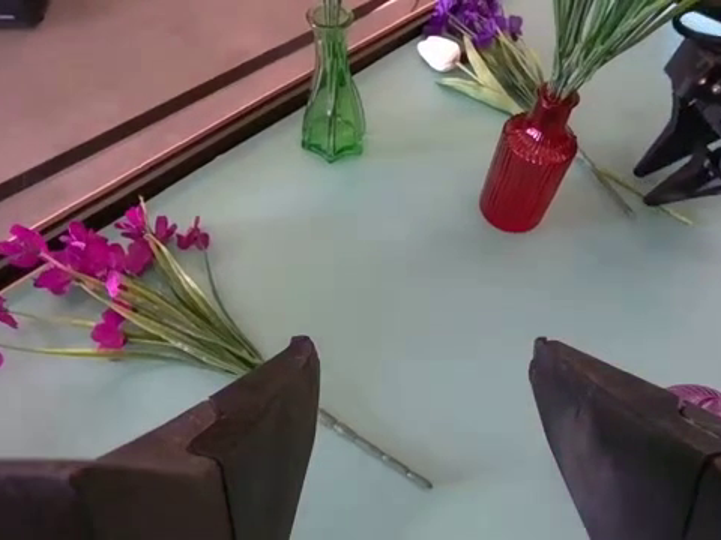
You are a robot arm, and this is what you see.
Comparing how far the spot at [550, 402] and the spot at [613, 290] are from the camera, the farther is the spot at [613, 290].
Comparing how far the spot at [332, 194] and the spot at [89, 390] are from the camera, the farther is the spot at [332, 194].
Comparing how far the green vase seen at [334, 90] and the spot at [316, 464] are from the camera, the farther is the green vase seen at [334, 90].
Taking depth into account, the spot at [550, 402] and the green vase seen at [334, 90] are 378 mm apart.
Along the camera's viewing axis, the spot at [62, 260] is 337 mm out.
